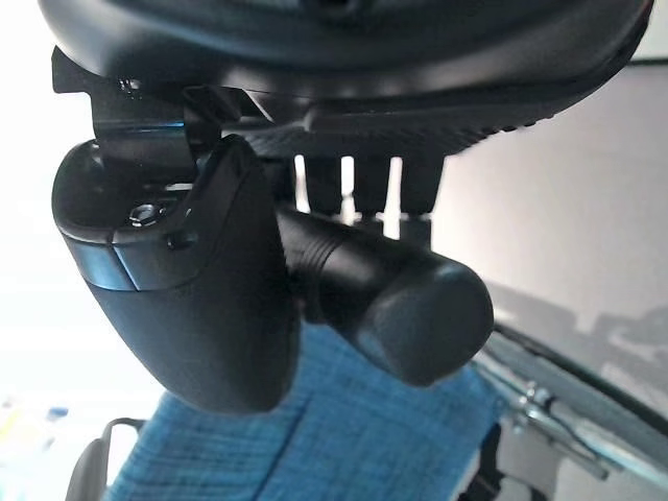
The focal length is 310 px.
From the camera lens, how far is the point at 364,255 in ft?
0.26

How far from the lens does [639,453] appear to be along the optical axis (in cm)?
19.7

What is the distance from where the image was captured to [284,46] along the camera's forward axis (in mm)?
43

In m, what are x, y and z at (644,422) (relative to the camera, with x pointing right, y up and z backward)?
(0.196, -0.101, -0.195)

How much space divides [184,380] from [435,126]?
3.04 inches

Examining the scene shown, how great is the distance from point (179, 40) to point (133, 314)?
47 millimetres

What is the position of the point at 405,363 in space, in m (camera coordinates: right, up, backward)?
(0.017, -0.024, -0.075)

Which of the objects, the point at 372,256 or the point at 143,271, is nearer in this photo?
the point at 143,271

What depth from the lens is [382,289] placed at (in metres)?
0.07

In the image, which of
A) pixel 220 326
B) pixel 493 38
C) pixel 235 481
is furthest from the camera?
pixel 235 481

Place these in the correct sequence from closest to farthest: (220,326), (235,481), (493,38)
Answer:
(493,38)
(220,326)
(235,481)

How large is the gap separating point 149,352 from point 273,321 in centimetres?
2.7

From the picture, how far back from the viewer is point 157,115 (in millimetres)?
53

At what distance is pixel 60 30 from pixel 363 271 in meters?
0.07

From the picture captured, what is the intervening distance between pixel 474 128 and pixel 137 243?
6.4 cm

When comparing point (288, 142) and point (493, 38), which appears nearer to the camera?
point (493, 38)

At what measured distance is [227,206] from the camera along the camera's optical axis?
6.0 cm

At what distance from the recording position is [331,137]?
7.7cm

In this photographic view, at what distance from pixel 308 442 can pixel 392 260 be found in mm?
159

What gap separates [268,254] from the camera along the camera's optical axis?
7.2 centimetres

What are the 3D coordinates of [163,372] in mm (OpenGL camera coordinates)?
(-38, -25, -72)

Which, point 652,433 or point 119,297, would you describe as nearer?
point 119,297

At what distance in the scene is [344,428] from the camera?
0.654 feet
